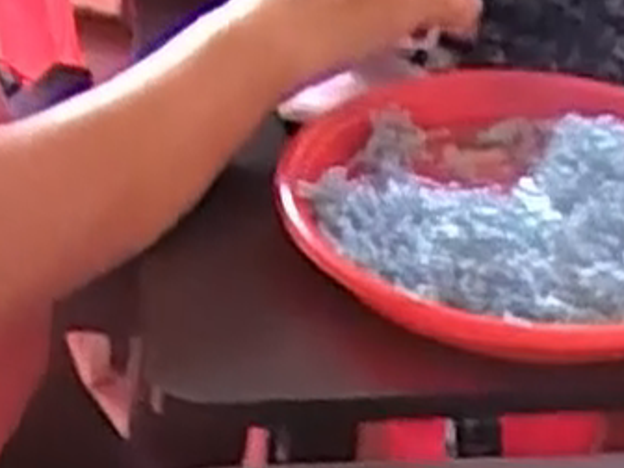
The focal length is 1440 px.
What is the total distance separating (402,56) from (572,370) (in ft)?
0.995

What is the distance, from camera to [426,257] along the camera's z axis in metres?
0.660

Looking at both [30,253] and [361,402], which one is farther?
[30,253]

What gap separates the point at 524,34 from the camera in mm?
869

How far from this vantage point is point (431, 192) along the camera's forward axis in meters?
0.690

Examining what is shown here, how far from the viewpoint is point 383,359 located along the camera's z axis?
627mm

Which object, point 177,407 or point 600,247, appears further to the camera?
point 600,247

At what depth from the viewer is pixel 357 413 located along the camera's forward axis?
608mm

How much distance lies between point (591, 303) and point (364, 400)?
11.8 cm

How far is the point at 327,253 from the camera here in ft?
2.145

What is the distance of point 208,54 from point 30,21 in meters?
1.262

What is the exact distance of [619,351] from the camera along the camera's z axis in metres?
0.627

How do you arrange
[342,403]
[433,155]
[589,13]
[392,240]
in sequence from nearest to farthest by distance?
[342,403], [392,240], [433,155], [589,13]

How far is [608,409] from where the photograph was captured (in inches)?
24.83

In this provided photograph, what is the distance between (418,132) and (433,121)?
0.117ft

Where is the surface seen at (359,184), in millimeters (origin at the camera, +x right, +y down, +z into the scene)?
(23, -24, 703)

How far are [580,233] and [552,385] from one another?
0.093 metres

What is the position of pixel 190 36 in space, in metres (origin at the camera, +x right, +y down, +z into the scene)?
(-0.065, -0.106, 0.772)

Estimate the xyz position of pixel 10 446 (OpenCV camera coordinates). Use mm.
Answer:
(-149, 105, 710)

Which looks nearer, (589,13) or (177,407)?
(177,407)

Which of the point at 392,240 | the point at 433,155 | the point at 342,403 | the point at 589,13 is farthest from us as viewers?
the point at 589,13

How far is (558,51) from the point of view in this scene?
0.872 metres

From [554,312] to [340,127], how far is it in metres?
0.201
